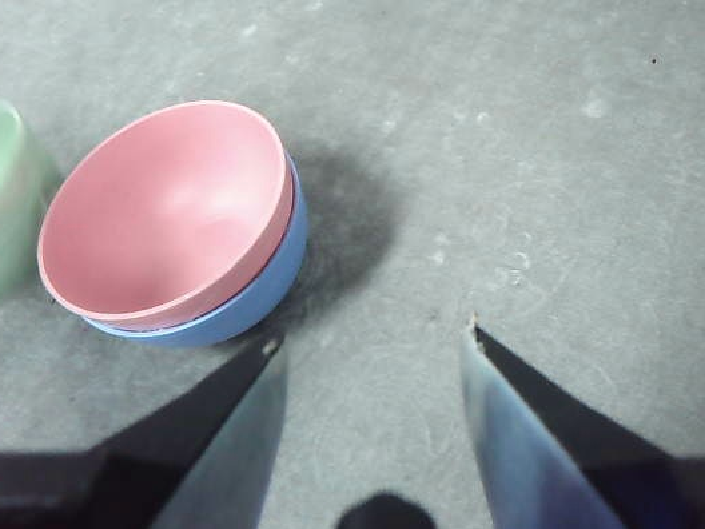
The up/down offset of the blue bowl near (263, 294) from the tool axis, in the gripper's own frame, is 80 mm down.
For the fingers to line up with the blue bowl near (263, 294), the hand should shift 60 mm to the left.
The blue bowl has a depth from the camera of 321 mm.
